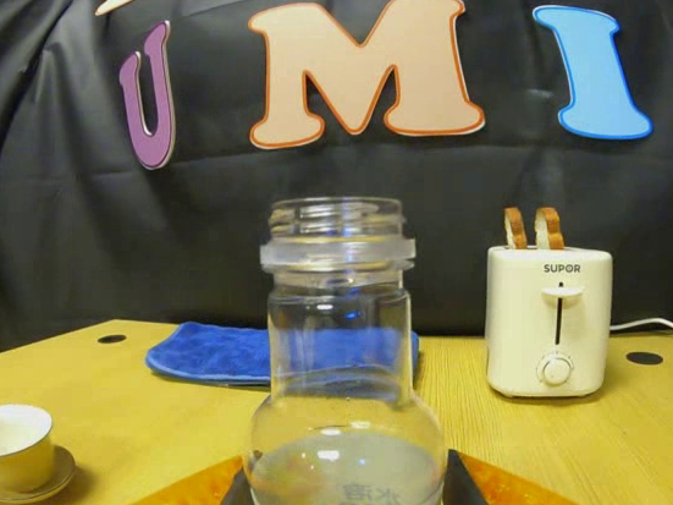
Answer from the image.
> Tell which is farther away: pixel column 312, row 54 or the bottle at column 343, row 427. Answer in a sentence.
Pixel column 312, row 54 is further away.
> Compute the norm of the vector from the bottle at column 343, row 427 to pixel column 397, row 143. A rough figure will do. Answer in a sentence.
It comes to 0.55 meters.
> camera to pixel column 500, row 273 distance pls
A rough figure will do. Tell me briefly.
Approximately 0.36 meters.
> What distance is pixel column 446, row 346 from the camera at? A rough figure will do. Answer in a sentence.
The depth is 0.56 meters.
